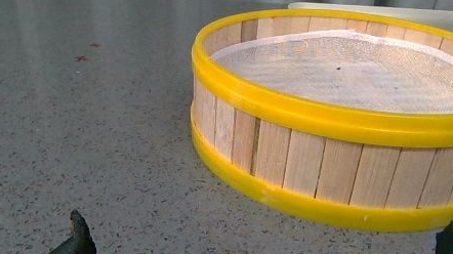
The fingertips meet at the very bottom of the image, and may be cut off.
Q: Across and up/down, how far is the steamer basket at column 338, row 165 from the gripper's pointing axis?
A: Right: 4.7 cm, then down: 3.3 cm.
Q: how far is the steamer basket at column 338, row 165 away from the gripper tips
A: 11.0 cm.
